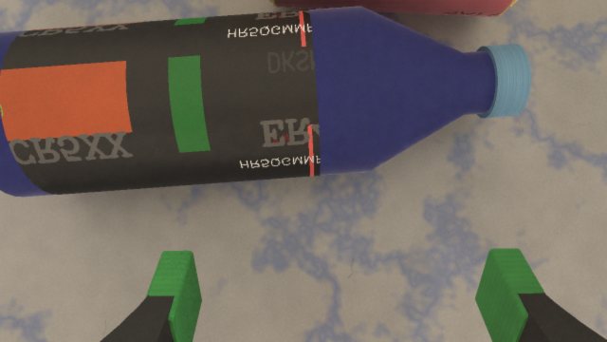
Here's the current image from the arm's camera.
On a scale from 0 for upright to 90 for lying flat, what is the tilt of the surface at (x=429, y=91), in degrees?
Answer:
56 degrees
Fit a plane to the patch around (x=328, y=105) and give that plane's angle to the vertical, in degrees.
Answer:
67 degrees
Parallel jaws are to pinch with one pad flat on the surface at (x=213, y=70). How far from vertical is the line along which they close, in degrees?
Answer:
0 degrees
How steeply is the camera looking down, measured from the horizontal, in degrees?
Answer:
82 degrees
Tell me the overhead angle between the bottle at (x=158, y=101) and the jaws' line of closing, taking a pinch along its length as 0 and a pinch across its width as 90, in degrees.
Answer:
4 degrees
